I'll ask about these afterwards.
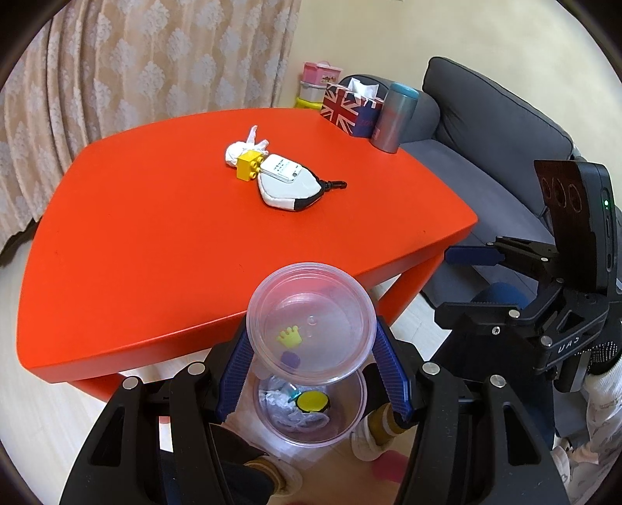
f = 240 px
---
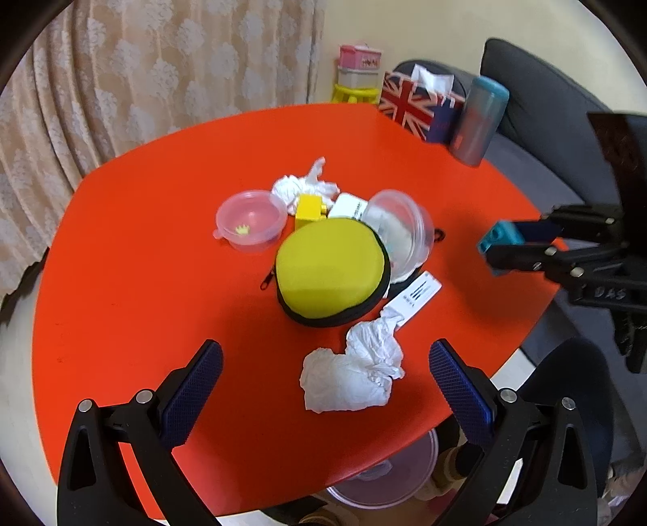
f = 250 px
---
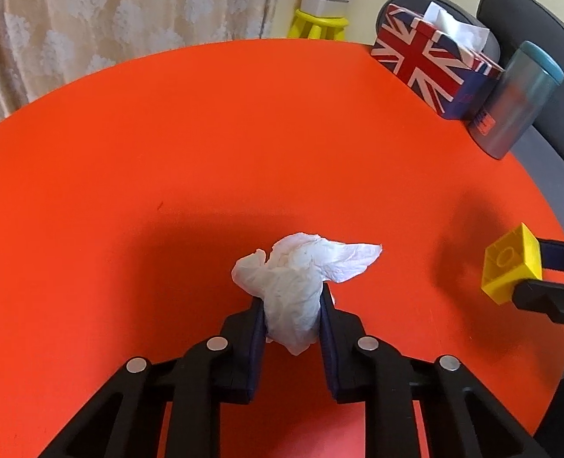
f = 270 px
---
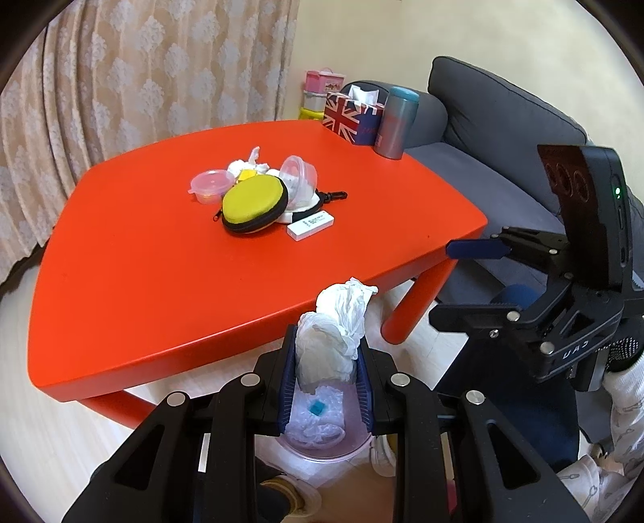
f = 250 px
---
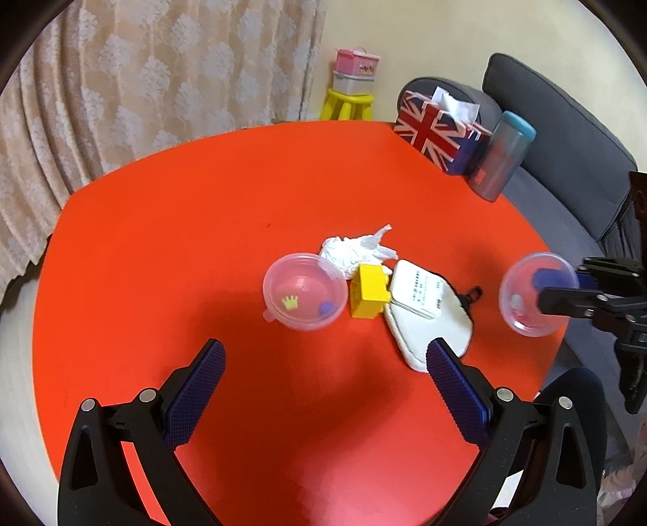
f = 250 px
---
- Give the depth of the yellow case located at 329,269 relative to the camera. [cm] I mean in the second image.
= 15.3
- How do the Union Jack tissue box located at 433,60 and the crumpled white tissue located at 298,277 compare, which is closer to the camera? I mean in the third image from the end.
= crumpled white tissue
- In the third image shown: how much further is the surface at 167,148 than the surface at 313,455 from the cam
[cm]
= 8.0
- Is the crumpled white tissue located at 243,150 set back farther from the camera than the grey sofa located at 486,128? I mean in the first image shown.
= no
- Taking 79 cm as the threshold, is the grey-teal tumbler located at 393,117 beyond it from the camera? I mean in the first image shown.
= no
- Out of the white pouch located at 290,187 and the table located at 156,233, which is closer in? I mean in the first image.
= table
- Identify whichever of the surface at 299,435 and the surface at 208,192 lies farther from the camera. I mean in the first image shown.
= surface at 299,435
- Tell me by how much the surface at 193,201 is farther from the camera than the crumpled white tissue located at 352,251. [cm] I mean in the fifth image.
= 4.9
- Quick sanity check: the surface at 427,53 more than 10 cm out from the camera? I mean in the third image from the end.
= yes
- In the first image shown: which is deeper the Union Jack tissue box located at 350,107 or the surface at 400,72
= surface at 400,72
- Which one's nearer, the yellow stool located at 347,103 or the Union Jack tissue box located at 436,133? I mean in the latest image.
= Union Jack tissue box
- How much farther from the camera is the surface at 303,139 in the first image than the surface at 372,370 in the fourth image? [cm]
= 33.2
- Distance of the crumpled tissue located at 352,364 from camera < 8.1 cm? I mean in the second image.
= no
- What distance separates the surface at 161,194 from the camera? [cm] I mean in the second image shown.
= 23.8
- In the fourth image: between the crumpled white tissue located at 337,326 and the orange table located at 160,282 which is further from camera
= orange table
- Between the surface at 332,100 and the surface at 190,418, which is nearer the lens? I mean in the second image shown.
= surface at 190,418
